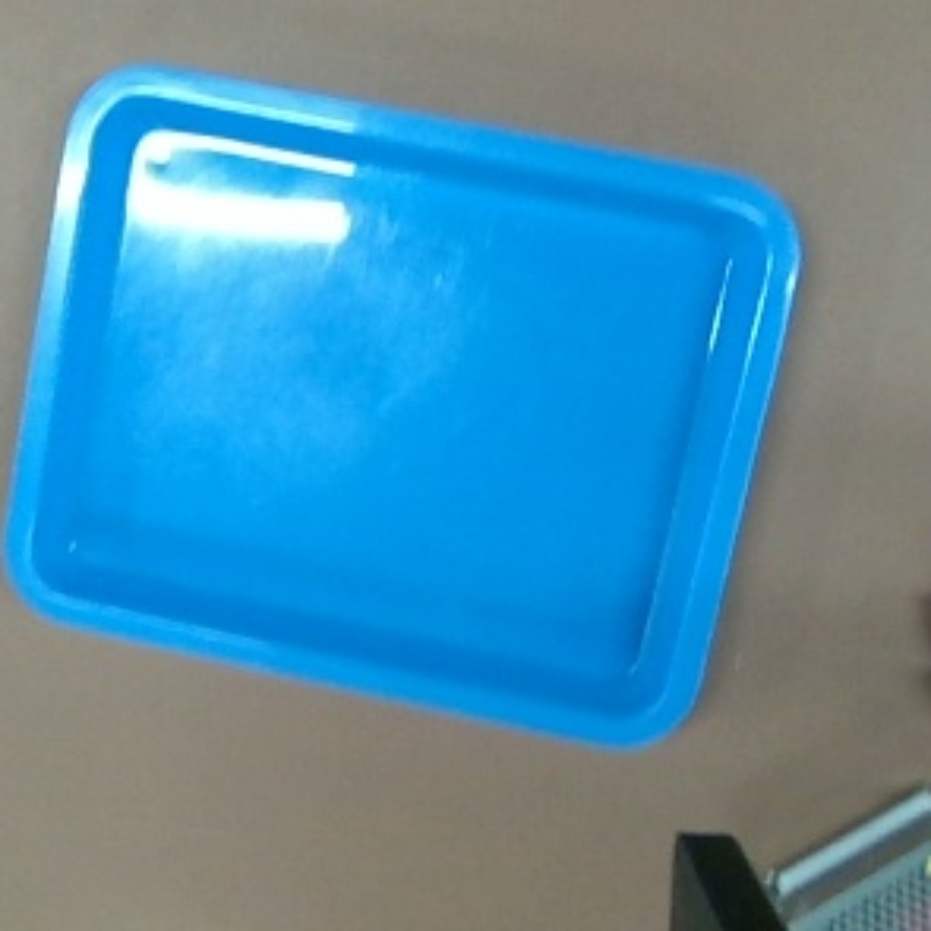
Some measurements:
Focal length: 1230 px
With the gripper opened to 24 cm, will the blue tray near (402, 392) fit between the fingers? No.
